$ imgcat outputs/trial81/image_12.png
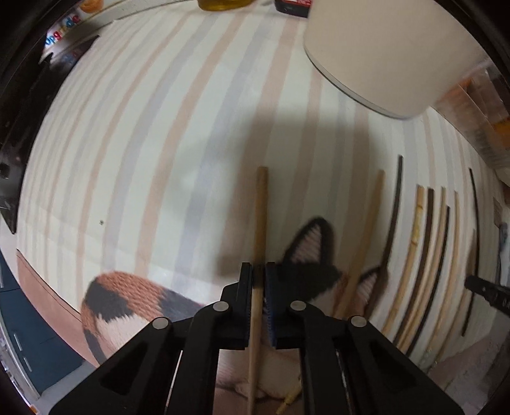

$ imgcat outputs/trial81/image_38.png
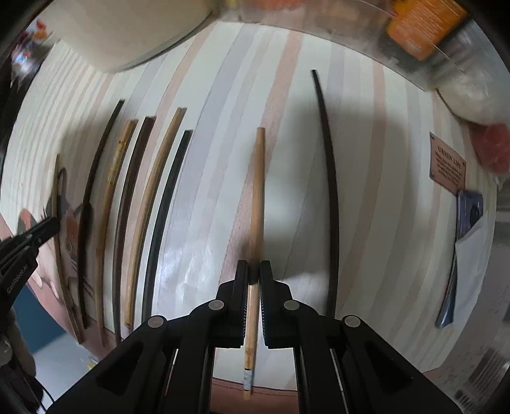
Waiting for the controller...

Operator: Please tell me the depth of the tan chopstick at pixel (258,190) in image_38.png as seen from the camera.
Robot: 0.116 meters
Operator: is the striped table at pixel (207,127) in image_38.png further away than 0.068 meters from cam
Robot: yes
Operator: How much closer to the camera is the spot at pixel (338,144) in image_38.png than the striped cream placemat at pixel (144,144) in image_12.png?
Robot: 0.033 meters
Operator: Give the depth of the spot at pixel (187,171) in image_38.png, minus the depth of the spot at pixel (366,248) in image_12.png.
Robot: -0.023 meters
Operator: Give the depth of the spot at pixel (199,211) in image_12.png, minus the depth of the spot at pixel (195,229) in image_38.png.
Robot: 0.023 meters
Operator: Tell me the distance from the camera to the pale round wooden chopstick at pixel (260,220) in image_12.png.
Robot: 0.137 meters
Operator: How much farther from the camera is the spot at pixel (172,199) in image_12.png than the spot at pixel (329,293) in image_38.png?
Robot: 0.023 meters
